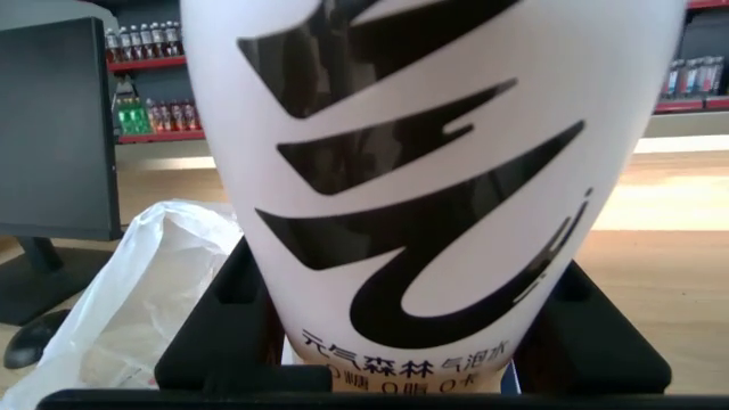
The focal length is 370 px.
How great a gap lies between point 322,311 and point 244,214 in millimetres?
23

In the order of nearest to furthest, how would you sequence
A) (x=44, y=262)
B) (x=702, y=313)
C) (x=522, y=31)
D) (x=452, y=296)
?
(x=522, y=31) → (x=452, y=296) → (x=702, y=313) → (x=44, y=262)

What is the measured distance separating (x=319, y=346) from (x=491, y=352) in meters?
0.035

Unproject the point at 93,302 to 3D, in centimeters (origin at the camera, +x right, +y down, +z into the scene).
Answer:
(-26.6, 9.6, 36.6)

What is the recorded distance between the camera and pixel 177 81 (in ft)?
6.717

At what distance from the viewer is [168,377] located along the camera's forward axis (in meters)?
0.065

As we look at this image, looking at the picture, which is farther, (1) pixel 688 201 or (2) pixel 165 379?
(1) pixel 688 201

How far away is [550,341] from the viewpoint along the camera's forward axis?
76mm

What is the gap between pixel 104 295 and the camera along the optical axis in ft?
1.235

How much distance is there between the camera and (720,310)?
1.190ft

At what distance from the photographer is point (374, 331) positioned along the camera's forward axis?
0.068 meters

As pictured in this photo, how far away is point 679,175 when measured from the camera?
0.448 m

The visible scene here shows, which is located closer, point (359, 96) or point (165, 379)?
point (359, 96)

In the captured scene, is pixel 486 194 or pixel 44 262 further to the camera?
pixel 44 262

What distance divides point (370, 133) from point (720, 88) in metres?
2.225

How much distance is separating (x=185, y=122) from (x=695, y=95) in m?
2.388

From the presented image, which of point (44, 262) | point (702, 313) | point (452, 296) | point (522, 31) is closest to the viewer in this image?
point (522, 31)

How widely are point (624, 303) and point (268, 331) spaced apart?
16.94 inches

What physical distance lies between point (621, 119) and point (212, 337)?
78 millimetres

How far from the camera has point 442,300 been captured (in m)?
0.063

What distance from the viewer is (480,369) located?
7.8cm

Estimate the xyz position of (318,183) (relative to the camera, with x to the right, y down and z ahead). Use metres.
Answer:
(-0.006, -0.003, 0.053)

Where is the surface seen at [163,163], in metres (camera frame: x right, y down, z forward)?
(-0.284, -0.060, 0.530)
